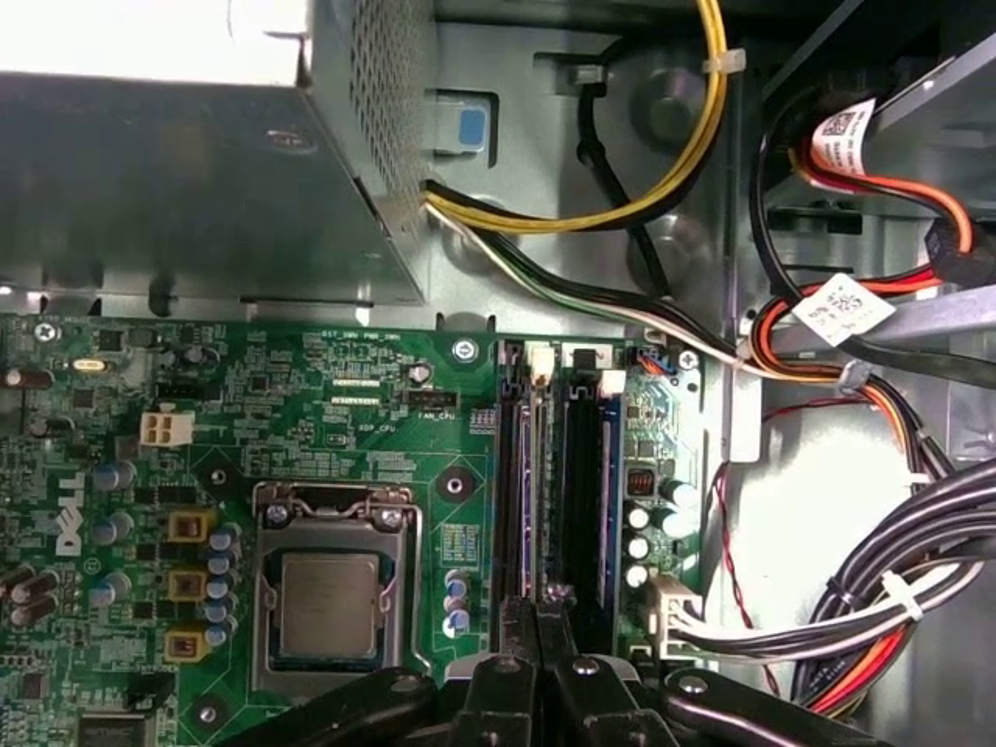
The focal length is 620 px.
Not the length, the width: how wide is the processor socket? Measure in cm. 3.1cm
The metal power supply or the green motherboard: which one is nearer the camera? The metal power supply
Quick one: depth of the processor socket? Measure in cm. 19.1cm
